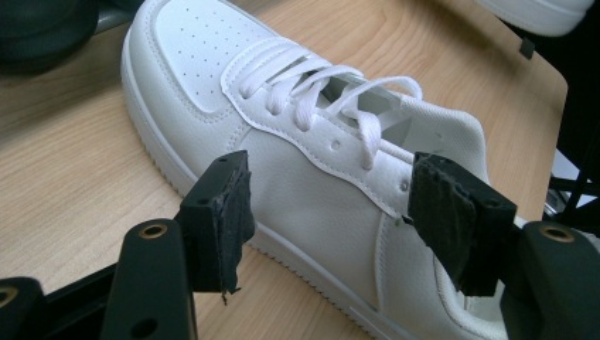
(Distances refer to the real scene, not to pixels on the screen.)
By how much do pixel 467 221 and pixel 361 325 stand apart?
0.129m

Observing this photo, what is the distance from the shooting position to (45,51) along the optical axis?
0.155 meters

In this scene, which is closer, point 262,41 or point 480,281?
point 480,281

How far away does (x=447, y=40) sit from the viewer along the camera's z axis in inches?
14.57

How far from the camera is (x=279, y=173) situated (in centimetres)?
14.1

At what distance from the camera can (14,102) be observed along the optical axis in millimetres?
168

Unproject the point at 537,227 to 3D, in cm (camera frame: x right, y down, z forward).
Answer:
(5.2, 1.3, 6.7)

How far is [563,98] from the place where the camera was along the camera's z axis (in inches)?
16.49

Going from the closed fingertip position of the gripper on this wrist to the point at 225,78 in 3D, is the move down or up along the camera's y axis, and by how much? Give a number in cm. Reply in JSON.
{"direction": "up", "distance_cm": 4.6}

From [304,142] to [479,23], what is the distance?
0.423m

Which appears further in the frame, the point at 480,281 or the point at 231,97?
the point at 231,97

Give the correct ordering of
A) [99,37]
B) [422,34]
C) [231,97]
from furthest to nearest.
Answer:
1. [422,34]
2. [99,37]
3. [231,97]

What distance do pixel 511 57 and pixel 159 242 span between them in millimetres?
500

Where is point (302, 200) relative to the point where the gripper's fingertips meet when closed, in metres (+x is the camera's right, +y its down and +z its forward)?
(-0.009, 0.012, 0.028)

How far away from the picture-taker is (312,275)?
167mm

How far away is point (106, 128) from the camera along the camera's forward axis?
18.0 centimetres

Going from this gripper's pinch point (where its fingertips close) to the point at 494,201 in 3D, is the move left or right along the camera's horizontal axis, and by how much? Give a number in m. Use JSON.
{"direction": "right", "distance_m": 0.035}

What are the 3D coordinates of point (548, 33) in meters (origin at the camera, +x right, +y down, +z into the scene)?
(0.273, -0.150, 0.335)

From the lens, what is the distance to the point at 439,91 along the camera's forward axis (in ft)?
1.043

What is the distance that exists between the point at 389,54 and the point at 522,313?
293 mm

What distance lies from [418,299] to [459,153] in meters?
0.069

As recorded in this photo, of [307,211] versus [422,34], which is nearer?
[307,211]

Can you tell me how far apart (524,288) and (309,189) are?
8.5 centimetres

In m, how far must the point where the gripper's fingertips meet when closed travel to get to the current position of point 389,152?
0.029

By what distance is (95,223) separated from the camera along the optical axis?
0.158 m

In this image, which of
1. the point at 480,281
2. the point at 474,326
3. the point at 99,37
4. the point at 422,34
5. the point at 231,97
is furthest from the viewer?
the point at 422,34

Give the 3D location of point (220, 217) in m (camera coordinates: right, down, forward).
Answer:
(-0.019, 0.011, 0.075)
